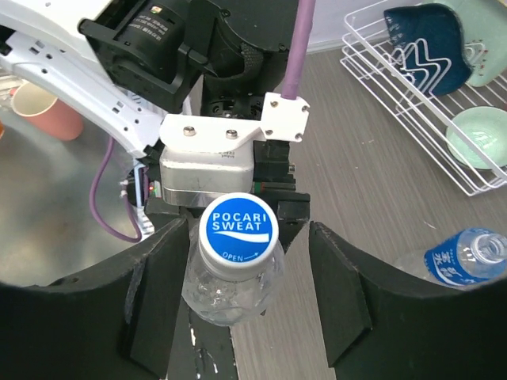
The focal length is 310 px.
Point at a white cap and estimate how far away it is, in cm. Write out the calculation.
Position in the image: (238, 226)
Endpoints: (238, 193), (238, 280)
Size in the image = 280 - 193 = 87 px
Physical size ≈ 3.1 cm
Distance from the camera = focal length × physical size / size in the image = 310 × 3.1 / 87 = 11.0 cm
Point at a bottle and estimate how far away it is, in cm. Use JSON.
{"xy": [236, 257], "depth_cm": 10.3}
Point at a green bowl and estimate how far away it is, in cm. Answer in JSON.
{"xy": [483, 123], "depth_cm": 52.2}
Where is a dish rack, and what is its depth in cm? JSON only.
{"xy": [394, 94], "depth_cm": 63.4}
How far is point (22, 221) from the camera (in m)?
0.57
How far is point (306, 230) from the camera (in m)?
0.54
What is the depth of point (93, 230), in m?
0.56
